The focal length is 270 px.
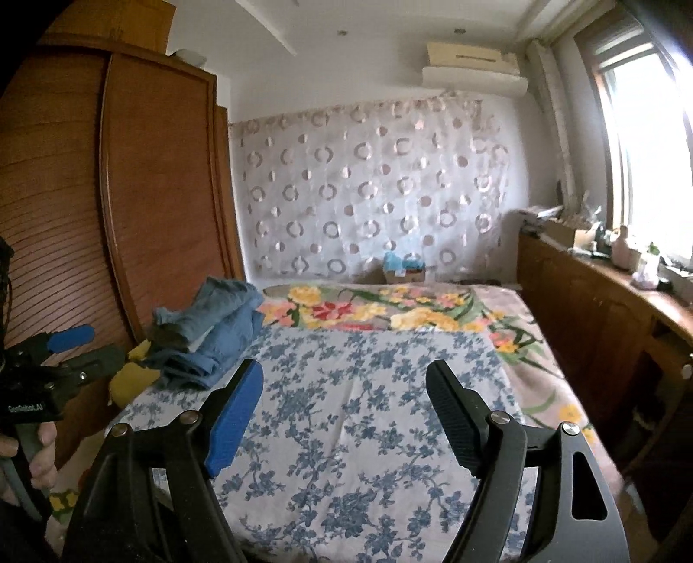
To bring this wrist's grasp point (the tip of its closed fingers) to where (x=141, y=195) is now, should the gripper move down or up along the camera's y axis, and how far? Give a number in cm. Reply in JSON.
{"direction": "up", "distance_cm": 43.4}

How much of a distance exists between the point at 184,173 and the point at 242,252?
140.7 cm

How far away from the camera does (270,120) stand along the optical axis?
75.08 inches

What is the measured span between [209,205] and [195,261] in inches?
11.82

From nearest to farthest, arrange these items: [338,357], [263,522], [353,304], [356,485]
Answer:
1. [263,522]
2. [356,485]
3. [338,357]
4. [353,304]

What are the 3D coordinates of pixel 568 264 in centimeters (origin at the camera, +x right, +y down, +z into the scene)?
(133.1, -21.2, 120.5)

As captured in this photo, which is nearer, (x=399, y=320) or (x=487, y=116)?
(x=399, y=320)

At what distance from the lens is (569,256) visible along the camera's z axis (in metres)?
1.195

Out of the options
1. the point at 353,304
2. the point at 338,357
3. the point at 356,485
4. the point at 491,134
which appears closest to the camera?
the point at 356,485

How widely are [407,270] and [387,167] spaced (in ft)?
2.589

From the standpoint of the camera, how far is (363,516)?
0.233m

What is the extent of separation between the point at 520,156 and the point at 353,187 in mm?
1380

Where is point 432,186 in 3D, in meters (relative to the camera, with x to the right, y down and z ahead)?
(0.680, -0.853, 1.873)

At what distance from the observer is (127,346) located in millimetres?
756

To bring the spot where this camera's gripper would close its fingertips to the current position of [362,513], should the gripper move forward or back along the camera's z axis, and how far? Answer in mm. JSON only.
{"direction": "forward", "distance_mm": 107}

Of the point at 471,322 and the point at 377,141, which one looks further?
the point at 377,141

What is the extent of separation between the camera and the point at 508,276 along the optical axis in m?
1.934

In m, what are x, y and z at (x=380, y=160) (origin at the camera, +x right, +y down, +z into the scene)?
(0.293, -1.051, 1.883)

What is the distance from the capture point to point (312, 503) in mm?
253

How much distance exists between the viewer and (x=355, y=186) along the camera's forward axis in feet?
6.548

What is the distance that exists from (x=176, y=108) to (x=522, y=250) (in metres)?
2.381

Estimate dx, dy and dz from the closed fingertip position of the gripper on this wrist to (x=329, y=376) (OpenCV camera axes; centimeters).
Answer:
(-2.2, 9.8, 35.1)

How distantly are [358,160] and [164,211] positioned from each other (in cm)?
148.1

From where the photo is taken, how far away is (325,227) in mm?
2158

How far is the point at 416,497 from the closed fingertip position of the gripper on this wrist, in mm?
234

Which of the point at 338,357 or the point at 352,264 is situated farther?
the point at 352,264

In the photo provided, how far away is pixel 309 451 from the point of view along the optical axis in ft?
1.076
